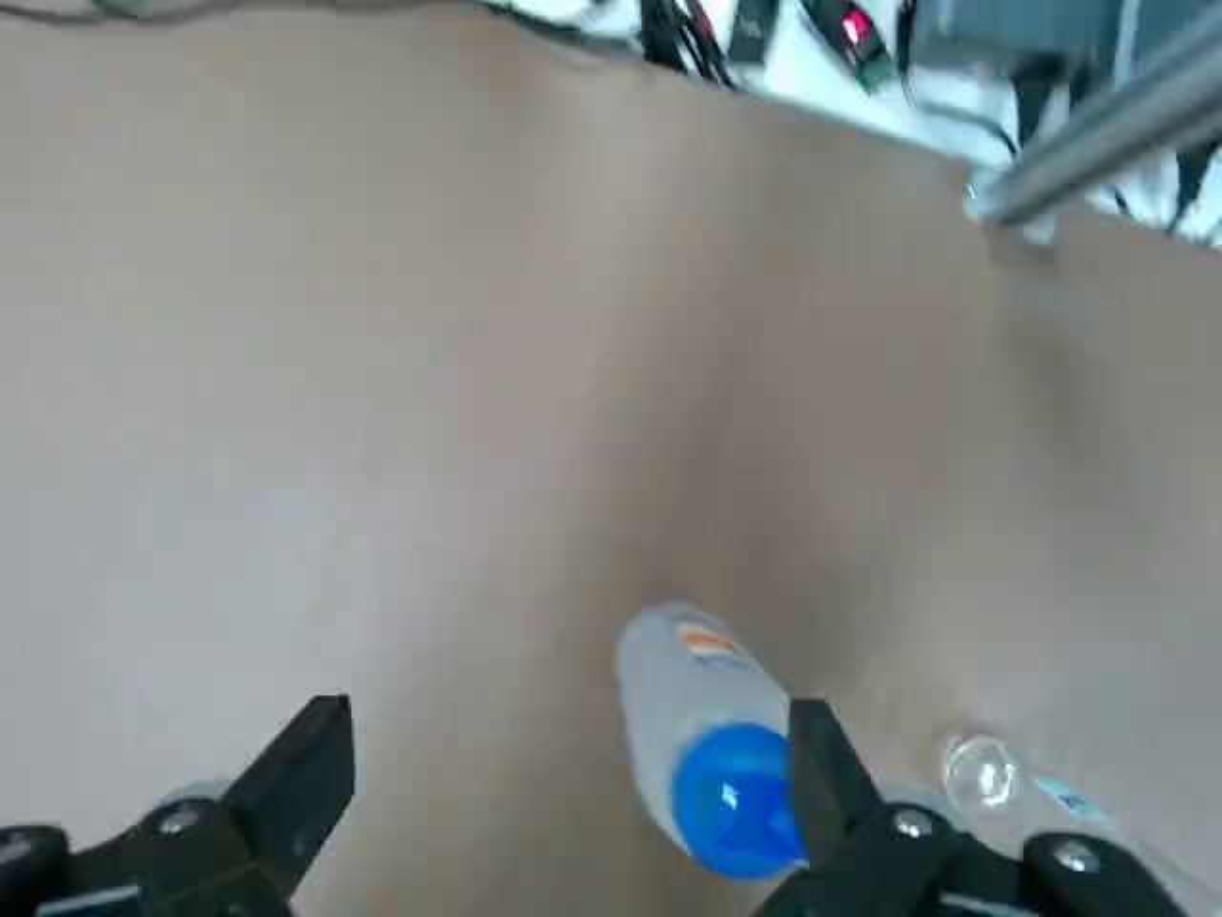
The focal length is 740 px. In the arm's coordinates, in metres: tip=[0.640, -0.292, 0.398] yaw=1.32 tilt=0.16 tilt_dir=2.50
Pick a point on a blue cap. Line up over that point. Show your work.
Blue cap: pixel (736, 822)
Where the gripper would land: (579, 549)
Offset right in the image ≈ 0.067 m
Offset up in the image ≈ -0.097 m
Image right, in the arm's axes = (cos(yaw), sin(yaw)) = (cos(1.32), sin(1.32)) = (0.248, 0.969)
Image up, in the arm's axes = (-sin(yaw), cos(yaw)) = (-0.969, 0.248)
Move = offset right * image right + offset up * image up = 0.067 * (0.248, 0.969) + (-0.097) * (-0.969, 0.248) = (0.111, 0.041) m
Goal = tip + move = (0.640, -0.292) + (0.111, 0.041) = (0.751, -0.251) m
Length of the move = sqrt(0.111^2 + 0.041^2) = 0.118 m
Already lined up (within 0.02 m)? 0.118 >= 0.02, so no
